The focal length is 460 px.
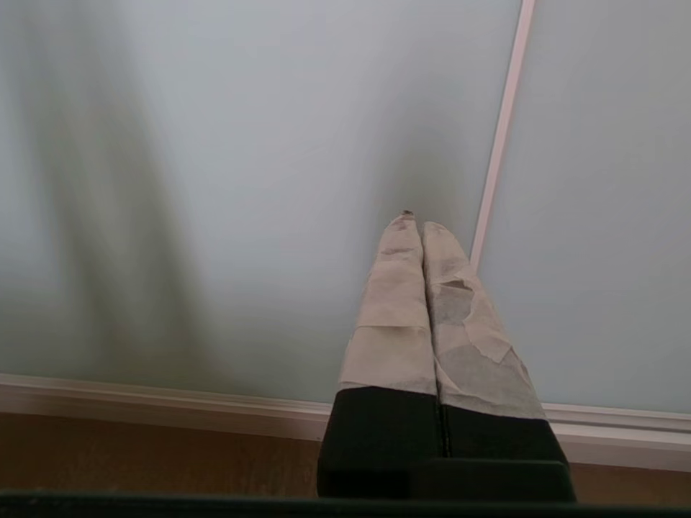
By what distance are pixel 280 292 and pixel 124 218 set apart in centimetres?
22.1

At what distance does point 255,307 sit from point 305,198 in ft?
0.645

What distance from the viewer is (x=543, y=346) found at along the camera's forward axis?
641 millimetres

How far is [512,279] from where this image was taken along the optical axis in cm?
58.3

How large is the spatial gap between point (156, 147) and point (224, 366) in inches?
14.23

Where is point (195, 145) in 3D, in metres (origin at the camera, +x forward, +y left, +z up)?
(0.540, 0.171, 0.130)

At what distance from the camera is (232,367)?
74.5 cm

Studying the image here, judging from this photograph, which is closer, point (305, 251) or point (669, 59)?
point (669, 59)

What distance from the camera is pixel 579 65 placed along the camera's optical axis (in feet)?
1.422

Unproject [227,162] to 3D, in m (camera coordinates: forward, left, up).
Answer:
(0.546, 0.136, 0.112)

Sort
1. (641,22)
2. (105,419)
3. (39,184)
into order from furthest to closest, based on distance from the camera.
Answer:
(105,419) → (39,184) → (641,22)

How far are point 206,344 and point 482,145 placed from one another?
1.634 feet

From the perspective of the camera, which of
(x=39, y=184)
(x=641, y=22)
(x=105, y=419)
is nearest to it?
(x=641, y=22)

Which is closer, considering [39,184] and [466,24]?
[466,24]

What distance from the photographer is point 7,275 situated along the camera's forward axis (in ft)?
2.268

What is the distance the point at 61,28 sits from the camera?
487 millimetres

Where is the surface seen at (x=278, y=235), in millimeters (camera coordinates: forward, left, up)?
(594, 85, 29)

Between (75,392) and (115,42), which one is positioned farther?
(75,392)

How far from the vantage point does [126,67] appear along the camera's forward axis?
50.0cm

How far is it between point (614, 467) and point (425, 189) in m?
0.592

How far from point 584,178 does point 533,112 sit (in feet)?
0.322

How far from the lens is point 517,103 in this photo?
46.2cm

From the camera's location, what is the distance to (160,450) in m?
0.791
